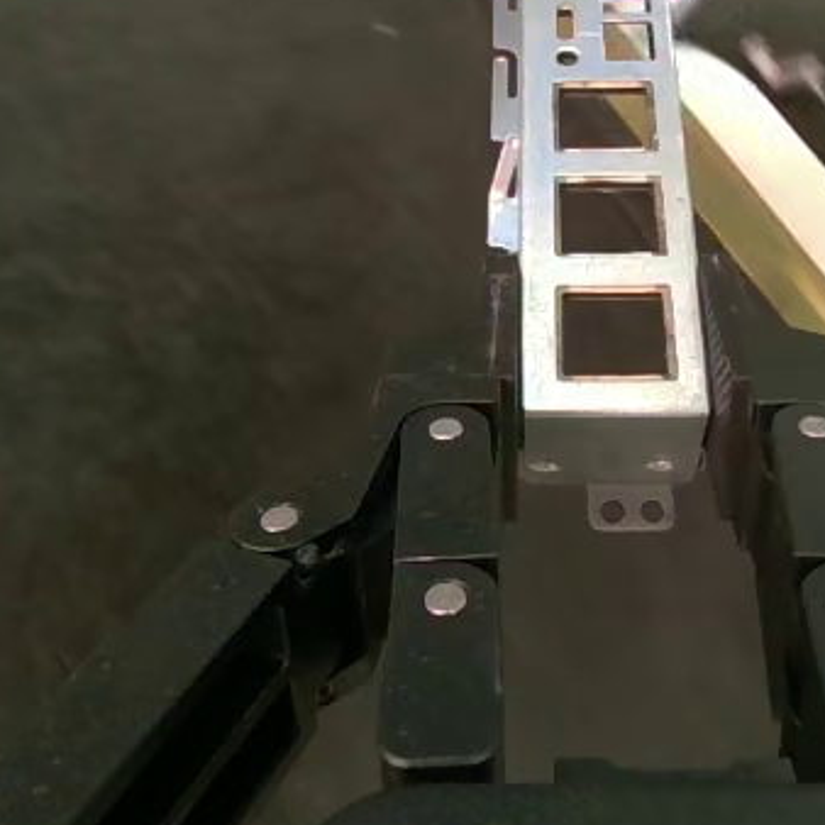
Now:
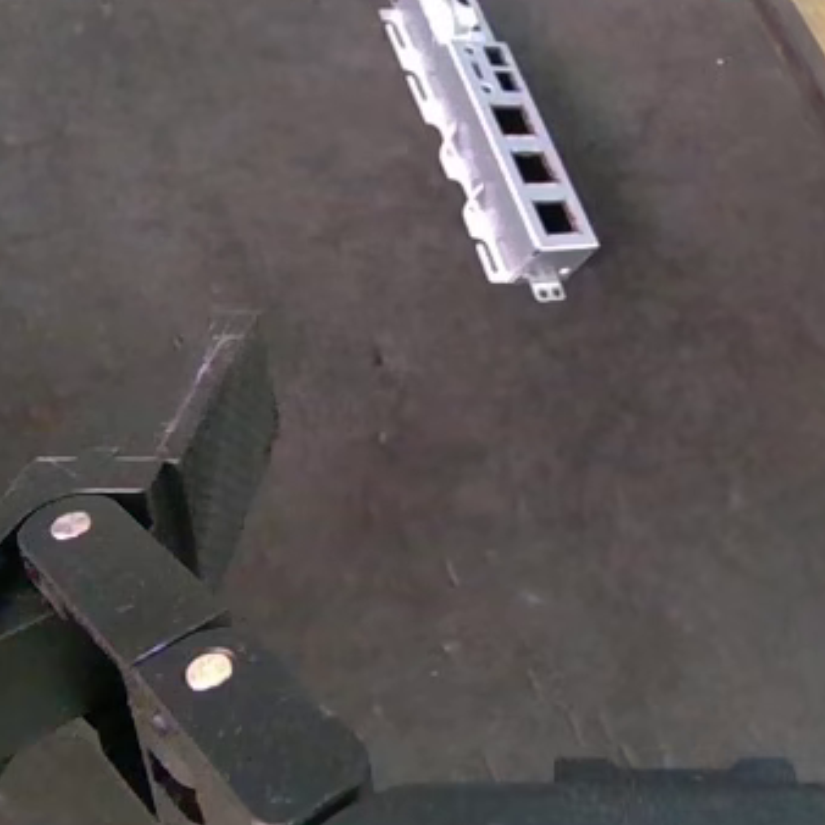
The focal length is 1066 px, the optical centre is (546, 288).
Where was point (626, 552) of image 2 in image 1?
hidden
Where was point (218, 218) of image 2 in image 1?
out of view
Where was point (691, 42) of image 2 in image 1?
[343, 14]
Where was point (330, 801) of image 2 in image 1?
on the gripper
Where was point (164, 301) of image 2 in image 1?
out of view
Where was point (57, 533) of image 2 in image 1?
on the gripper
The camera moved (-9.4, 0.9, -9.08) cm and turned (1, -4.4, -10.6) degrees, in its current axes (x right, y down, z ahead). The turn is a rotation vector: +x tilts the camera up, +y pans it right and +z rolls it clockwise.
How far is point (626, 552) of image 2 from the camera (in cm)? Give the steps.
In image 1: hidden, so can't triangulate
Estimated depth ≈ 32.9 cm
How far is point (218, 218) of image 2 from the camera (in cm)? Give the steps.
In image 1: out of view, so can't triangulate
Estimated depth ≈ 32.0 cm
